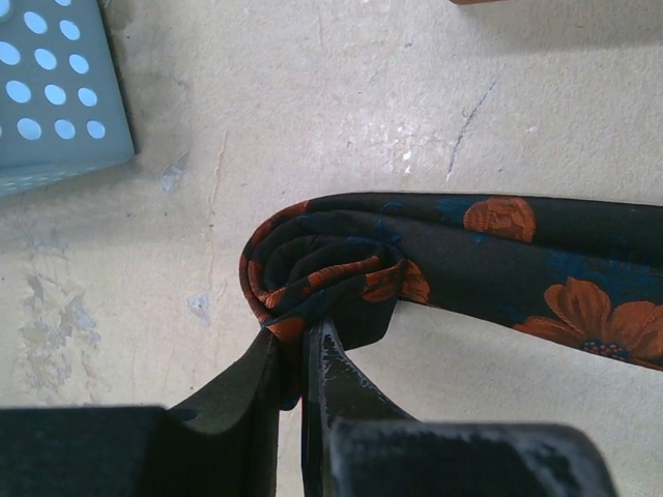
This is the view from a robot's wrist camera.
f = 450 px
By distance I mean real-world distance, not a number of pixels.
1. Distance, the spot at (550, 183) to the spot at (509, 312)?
About 4.5 centimeters
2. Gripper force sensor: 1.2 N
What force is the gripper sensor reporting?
1.2 N
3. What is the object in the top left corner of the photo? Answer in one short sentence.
It is part of a blue basket or bin with round holes in it.
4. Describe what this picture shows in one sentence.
A black gripper holds the rolled end of a dark strip of fabric with orange flowers above a worn, pale surface, with part of a blue container in the corner.
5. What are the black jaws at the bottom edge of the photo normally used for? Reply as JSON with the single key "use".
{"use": "gripping and holding objects"}
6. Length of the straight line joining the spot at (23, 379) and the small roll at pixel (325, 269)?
About 34.1 centimeters
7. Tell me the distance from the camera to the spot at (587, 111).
About 13.8 centimeters
